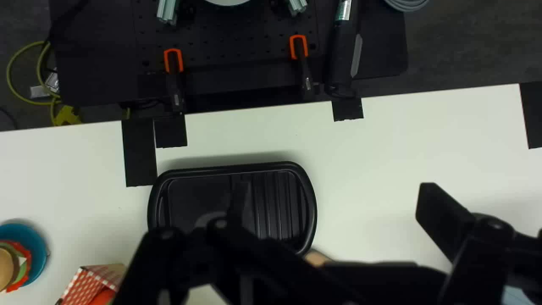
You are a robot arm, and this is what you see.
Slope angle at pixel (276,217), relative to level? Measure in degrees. About 1°
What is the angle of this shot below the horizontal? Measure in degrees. About 87°
